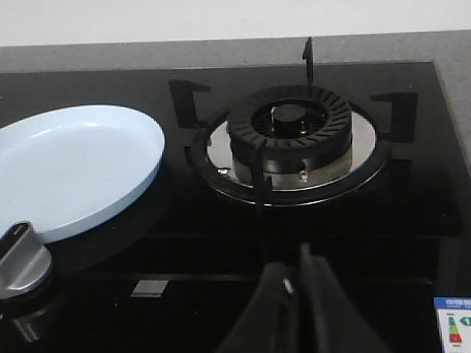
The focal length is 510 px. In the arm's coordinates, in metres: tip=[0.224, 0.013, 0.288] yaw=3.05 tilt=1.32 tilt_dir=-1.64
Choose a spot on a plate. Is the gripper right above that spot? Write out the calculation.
Plate: pixel (60, 170)
Going straight down, the gripper lands: below the image
Gap right in the image: about -0.221 m
Gap up in the image: about 0.288 m
Image right, in the arm's axes = (cos(yaw), sin(yaw)) = (cos(3.05), sin(3.05)) = (-0.996, 0.091)
Image up, in the arm's axes = (-sin(yaw), cos(yaw)) = (-0.091, -0.996)
Move = gap right * image right + gap up * image up = -0.221 * (-0.996, 0.091) + 0.288 * (-0.091, -0.996) = (0.194, -0.307) m
Goal = tip + move = (0.224, 0.013) + (0.194, -0.307) = (0.418, -0.294) m
Distance to move = sqrt(0.194^2 + (-0.307)^2) = 0.363 m
Lined up (within 0.02 m)? 0.363 >= 0.02, so no
